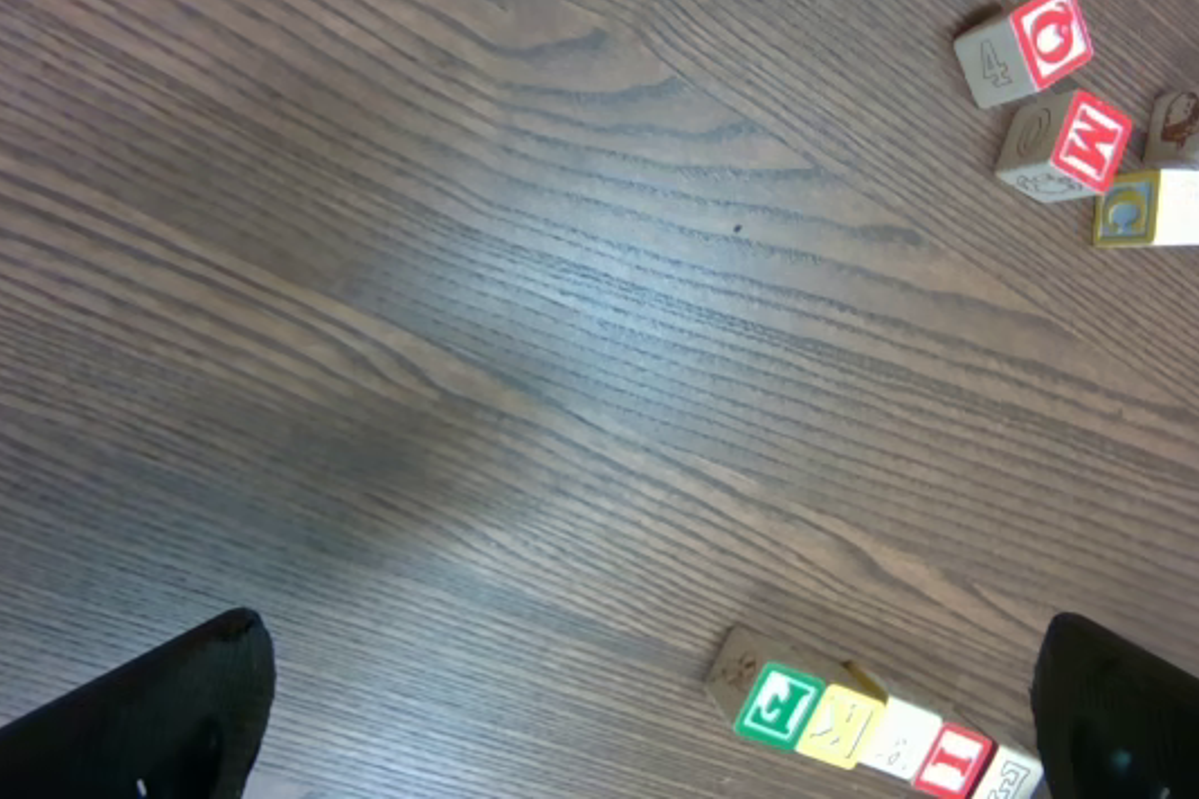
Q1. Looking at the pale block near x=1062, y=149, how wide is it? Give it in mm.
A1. 43 mm

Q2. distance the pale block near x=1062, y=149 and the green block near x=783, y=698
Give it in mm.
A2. 231 mm

